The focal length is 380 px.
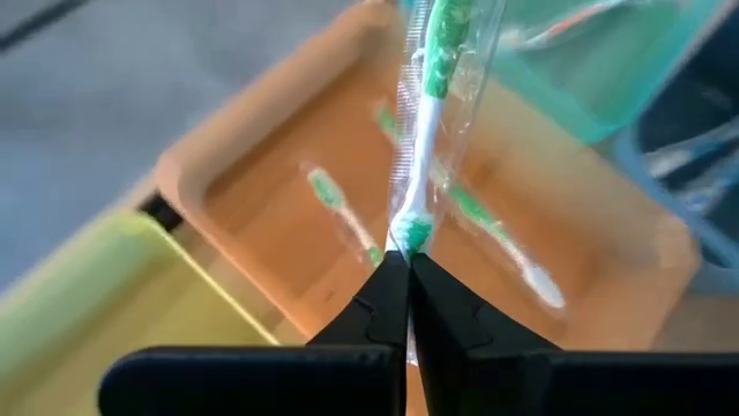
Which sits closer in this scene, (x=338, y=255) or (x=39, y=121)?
(x=338, y=255)

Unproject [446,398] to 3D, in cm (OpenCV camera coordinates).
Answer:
(1.4, 3.5, 6.9)

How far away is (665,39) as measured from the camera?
13.25 inches

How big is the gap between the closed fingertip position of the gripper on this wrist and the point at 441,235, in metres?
0.159

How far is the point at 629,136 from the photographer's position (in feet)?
0.700

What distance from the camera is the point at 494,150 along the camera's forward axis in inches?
10.80

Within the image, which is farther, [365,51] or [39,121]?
[39,121]

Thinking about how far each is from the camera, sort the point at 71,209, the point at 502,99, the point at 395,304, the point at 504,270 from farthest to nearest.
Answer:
the point at 71,209 → the point at 504,270 → the point at 502,99 → the point at 395,304

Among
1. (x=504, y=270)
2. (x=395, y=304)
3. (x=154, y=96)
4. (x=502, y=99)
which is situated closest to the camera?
(x=395, y=304)

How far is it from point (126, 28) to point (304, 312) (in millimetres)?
1518

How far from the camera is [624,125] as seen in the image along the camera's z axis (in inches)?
8.67

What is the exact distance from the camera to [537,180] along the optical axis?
10.35 inches

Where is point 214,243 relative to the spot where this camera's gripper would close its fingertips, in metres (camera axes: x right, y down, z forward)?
(-0.095, -0.002, 0.091)

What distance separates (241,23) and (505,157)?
4.524ft

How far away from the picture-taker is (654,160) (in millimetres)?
248

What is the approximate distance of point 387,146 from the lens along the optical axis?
0.279m

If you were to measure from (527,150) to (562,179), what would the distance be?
1.17 inches

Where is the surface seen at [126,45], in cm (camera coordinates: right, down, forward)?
(-84.8, -57.1, 127.7)

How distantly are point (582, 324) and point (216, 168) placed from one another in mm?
258

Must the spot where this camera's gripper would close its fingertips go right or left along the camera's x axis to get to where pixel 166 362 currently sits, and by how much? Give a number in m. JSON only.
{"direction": "left", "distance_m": 0.029}

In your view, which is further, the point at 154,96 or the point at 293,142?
the point at 154,96

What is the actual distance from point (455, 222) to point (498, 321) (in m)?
0.203

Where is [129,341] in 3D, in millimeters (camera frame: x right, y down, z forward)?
(-146, 78, 223)

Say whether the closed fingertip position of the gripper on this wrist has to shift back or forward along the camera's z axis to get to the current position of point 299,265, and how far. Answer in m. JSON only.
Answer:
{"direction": "forward", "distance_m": 0.138}

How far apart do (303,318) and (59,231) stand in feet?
3.929

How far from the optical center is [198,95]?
4.080ft

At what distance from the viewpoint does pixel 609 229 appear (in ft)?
0.792
